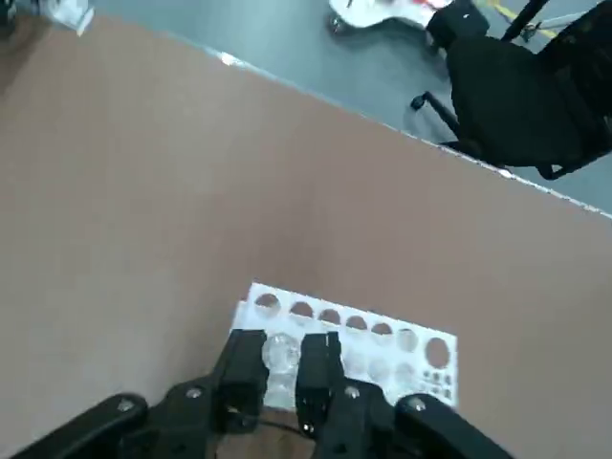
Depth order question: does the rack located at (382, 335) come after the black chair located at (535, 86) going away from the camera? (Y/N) N
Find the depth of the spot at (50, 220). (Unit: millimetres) 387 millimetres or so.
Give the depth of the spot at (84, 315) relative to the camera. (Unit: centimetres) I'd say 36.8 centimetres.
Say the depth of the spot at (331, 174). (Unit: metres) 0.521 metres or so.
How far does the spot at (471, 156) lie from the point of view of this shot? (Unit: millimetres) About 1200 millimetres.
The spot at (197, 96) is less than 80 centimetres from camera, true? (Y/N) Y
